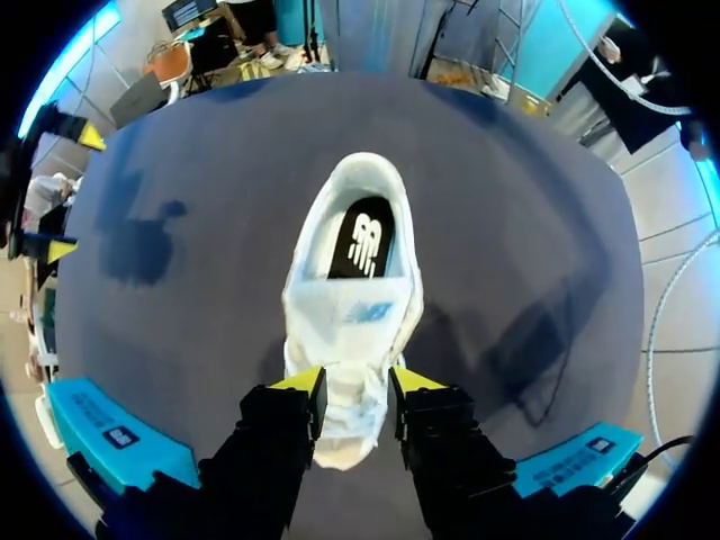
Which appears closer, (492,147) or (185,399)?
(185,399)

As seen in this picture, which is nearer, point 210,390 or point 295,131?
point 210,390

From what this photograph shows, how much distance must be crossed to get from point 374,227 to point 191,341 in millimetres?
261

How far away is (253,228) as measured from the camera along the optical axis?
0.265 metres

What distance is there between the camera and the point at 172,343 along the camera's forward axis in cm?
23.9

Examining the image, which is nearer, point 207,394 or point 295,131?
point 207,394

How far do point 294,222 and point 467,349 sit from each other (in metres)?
0.252

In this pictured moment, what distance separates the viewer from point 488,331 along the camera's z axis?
0.251 metres

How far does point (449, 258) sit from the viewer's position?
26.4cm

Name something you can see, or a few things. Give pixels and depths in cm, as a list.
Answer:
- tongue (351, 313): 15.7 cm

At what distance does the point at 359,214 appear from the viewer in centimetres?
21.0

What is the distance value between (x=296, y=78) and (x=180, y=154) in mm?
247

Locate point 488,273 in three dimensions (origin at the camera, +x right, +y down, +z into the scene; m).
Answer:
(0.161, -0.002, 0.262)

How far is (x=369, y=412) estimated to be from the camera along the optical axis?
138 mm

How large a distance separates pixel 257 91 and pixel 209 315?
387 mm

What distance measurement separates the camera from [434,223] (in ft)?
0.887

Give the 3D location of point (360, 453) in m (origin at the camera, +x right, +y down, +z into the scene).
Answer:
(0.002, 0.160, 0.170)

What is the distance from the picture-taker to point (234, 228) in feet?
0.869
